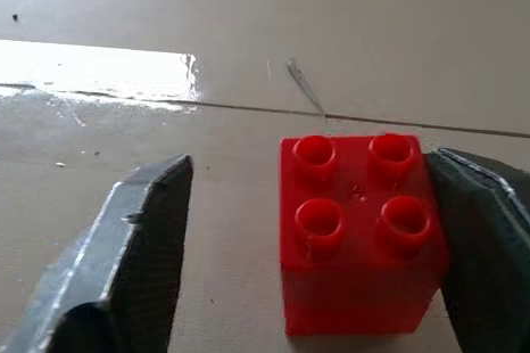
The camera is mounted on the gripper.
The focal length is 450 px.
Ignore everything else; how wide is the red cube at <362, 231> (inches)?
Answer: 1.2 inches
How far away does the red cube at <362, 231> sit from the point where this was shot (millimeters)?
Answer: 85 millimeters
